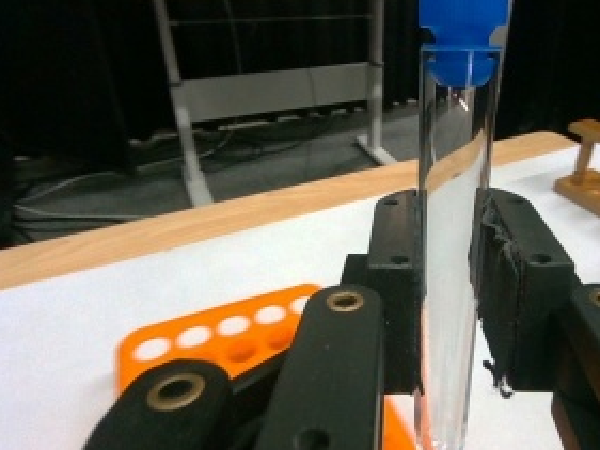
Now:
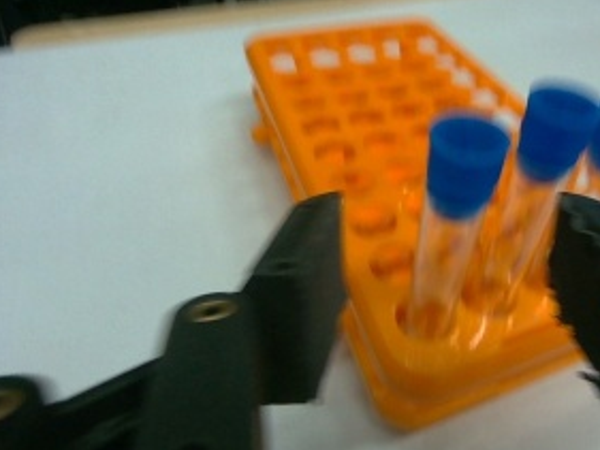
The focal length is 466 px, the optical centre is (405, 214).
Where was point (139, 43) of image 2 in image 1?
[31, 290]
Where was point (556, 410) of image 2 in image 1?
out of view
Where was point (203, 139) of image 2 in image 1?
[65, 443]
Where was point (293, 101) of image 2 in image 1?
hidden
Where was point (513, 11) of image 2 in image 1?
hidden
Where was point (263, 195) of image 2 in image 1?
out of view
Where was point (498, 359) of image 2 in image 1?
out of view
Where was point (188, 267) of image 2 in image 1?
out of view
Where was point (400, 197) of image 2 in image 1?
out of view
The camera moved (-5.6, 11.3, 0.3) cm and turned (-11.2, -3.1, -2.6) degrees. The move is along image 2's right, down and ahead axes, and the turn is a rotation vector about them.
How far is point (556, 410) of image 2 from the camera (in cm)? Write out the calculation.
In image 1: out of view, so can't triangulate
Estimated depth: about 17.4 cm
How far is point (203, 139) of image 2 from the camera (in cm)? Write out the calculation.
In image 1: (65, 443)
Lens distortion: small
With the camera's turn undone = (65, 443) rotated by (11.2, 3.1, 2.6) degrees = (116, 320)
Parallax in y = 320 - 139 = 181 px
Pixels from centre = 320 - 214 = 106 px
Depth = (focal length * move down - pixels from centre * move ahead) / parallax = (466 * 11.3 - 106 * 0.3) / 181 = (5265.8 - 31.8) / 181 = 5234 / 181 = 28.9 cm
